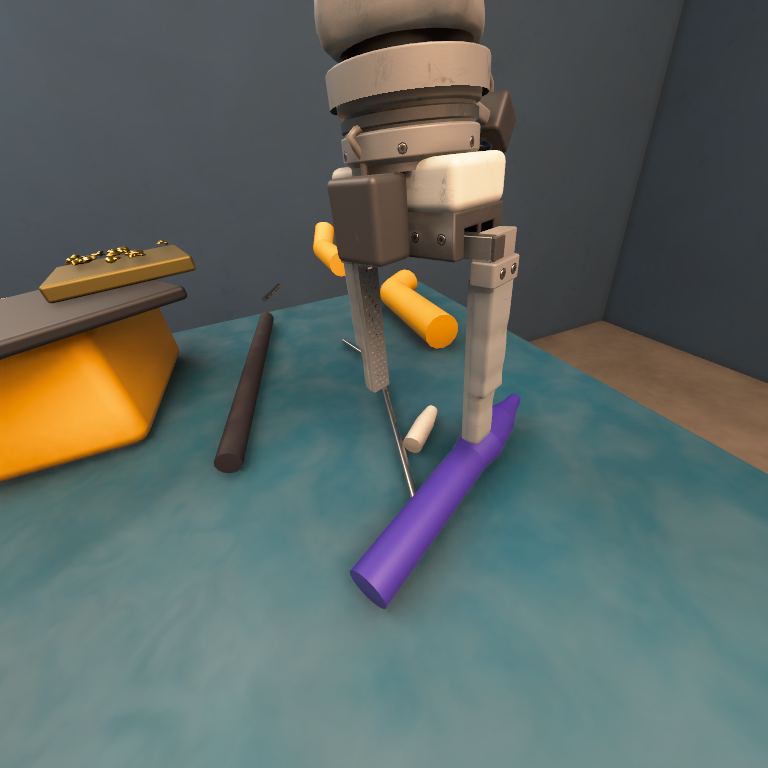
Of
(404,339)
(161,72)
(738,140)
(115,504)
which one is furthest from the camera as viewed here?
(738,140)

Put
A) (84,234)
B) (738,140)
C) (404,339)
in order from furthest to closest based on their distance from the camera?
(738,140) > (84,234) > (404,339)

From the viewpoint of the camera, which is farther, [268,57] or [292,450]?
[268,57]

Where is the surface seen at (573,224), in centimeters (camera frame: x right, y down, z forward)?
(94.4, -79.5, 167.9)

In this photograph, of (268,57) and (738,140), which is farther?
(738,140)

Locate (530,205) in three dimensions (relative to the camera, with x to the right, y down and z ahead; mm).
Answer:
(674, -821, 1550)

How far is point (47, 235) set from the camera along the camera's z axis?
104.4cm

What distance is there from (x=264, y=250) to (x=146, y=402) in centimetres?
108.8

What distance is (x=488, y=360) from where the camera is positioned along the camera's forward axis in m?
0.17

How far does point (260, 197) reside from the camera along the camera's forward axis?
3.883 ft

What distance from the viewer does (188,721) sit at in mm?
152

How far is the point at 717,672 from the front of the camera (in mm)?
146

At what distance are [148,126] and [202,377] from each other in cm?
106.3

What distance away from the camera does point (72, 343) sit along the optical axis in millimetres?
264

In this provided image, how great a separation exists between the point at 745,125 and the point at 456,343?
1.80 meters

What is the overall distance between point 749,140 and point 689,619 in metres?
1.97

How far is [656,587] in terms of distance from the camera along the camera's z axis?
0.18 m

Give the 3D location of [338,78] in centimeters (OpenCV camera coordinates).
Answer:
(-1.8, -11.8, 13.0)

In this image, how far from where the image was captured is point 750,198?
132.6 cm

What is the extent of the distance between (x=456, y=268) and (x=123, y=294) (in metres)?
1.48

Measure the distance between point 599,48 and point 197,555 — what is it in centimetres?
205.4

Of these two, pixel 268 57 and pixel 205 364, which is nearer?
pixel 205 364

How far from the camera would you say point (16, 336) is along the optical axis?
0.22m
